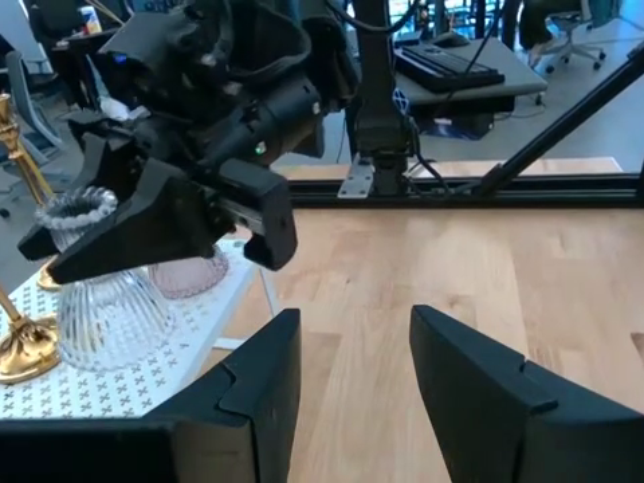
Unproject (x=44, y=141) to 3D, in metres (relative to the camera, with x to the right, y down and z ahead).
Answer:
(-2.074, -0.749, 3.185)

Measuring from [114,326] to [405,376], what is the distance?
0.272 meters

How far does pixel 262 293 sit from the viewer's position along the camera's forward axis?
557 mm

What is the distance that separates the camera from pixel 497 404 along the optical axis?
6.5 cm

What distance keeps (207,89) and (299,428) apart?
0.974 feet

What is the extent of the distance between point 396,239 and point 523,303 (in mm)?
200

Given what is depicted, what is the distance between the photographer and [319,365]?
17.56 inches

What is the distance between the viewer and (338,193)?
2.388 feet

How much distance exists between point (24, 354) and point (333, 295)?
0.329 m

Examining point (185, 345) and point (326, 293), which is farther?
point (326, 293)

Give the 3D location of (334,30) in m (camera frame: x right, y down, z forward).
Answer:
(0.009, -0.147, 0.302)

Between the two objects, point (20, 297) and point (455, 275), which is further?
point (455, 275)

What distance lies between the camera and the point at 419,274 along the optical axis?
55.1 centimetres

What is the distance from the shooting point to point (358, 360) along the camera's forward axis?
1.459 ft

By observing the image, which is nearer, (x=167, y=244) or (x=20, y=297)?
(x=167, y=244)

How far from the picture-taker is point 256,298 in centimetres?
55.2

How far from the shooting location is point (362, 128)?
0.649 m

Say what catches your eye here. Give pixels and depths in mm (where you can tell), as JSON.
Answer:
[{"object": "pink holder", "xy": [191, 274], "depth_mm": 336}, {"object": "clear ribbed glass holder", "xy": [110, 298]}]
